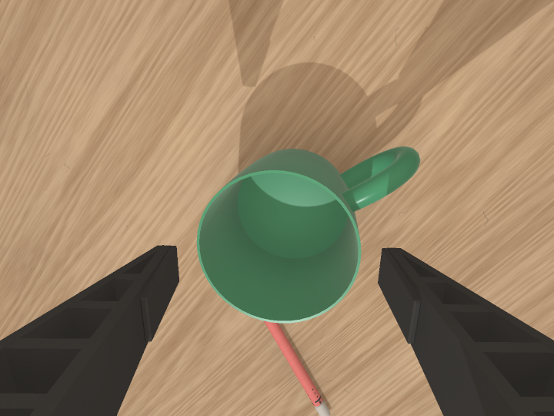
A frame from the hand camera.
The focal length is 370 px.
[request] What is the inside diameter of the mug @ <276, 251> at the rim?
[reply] 3in
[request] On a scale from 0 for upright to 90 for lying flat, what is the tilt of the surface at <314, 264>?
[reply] 3°
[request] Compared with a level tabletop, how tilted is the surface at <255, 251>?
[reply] 87°
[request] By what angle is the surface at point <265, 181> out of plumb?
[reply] 90°
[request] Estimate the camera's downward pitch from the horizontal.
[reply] 70°
